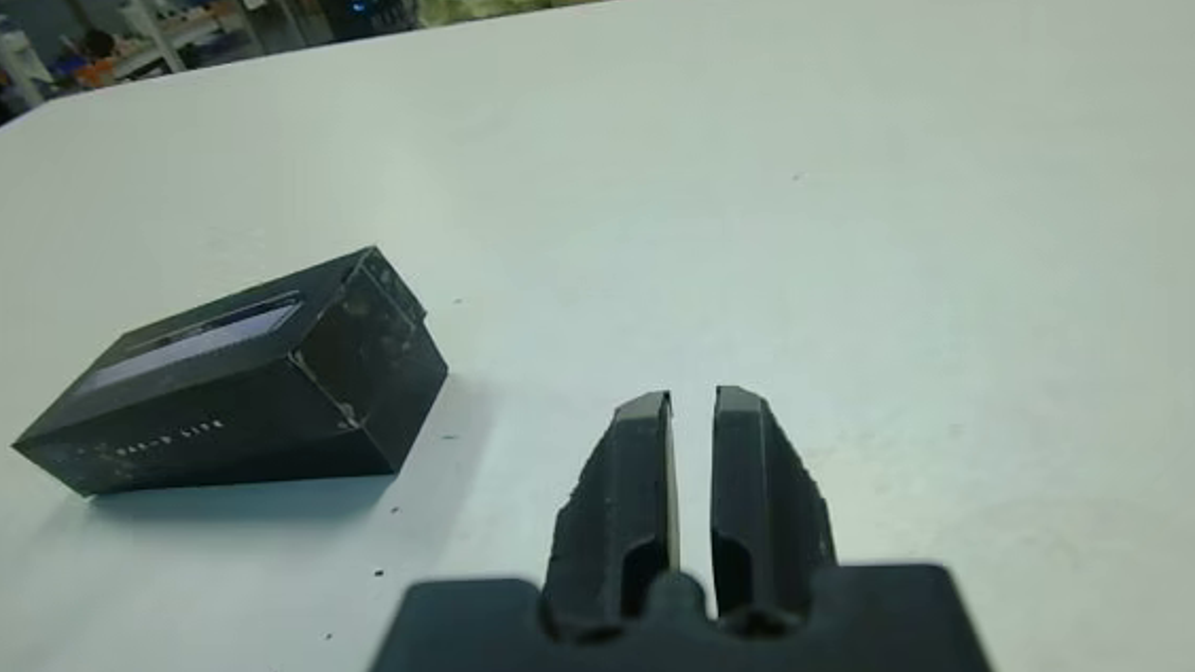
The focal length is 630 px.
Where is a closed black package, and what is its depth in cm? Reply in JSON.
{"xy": [227, 386], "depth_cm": 16.1}
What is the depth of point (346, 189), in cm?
35.2
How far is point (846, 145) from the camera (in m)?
0.299
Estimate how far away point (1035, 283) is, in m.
0.206
